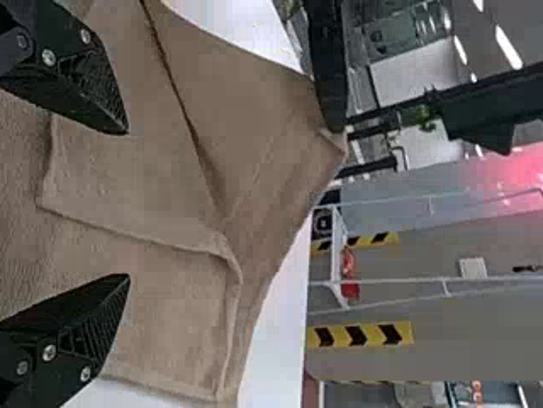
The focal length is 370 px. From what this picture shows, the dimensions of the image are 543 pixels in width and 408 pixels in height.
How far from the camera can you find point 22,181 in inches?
7.94

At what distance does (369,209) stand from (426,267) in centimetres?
55.6

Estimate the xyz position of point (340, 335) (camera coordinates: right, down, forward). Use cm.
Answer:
(39.3, 75.6, 212.5)

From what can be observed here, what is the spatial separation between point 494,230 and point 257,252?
2187 millimetres

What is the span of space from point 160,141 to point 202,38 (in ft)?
0.320

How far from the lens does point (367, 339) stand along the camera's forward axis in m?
2.059

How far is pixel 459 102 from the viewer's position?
6.269 feet

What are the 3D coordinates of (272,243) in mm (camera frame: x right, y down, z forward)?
(1, 39, 367)

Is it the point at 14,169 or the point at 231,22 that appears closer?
the point at 14,169

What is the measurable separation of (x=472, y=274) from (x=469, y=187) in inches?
26.09

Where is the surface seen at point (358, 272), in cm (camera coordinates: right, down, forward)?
(54.4, 42.9, 231.3)

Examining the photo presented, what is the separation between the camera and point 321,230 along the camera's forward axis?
2665 mm

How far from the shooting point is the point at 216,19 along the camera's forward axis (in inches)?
19.87

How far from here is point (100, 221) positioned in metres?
0.238

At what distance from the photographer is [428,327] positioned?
1.943 m

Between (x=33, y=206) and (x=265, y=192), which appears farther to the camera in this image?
(x=265, y=192)

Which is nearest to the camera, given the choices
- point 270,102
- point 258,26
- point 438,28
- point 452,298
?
point 270,102

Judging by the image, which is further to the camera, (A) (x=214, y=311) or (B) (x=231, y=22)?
(B) (x=231, y=22)

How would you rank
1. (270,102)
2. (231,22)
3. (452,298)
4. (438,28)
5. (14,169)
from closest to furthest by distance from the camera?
(14,169)
(270,102)
(231,22)
(452,298)
(438,28)

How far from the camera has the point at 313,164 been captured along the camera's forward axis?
1.121 feet

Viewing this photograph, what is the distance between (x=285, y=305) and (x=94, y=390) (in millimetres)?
319

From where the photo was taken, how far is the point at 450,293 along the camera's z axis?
6.068 feet

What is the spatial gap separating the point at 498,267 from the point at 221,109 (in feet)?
6.955
